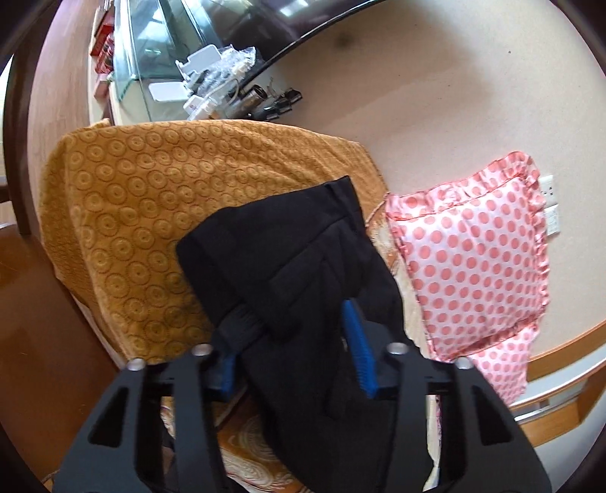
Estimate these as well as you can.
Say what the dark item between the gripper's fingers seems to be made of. Fabric
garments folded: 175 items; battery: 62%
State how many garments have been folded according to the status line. The status line says 175 items have been folded.
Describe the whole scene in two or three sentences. A gripper with blue parts on its fingers reaches toward a black garment spread over a mustard cloth and other patterned fabric. A pink polka-dot cushion with ruffled edges leans against a pale wall with sockets on it. At the top, small items including a clear plastic bag sit beside a dark glossy panel.
Is point (398, 75) or is point (139, 311) the farther one from the camera? point (398, 75)
Is point (477, 130) farther from the camera than the orange patterned blanket at (151, 197)? Yes
Depth reading at point (305, 305) in centimetres? Just the number. 11.4
Is the separation between point (179, 350) and the camera under 4 centimetres? No
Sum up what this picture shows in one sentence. A black gripper is positioned over a dark piece of clothing lying on patterned fabric, with a pink polka-dot cushion nearby.
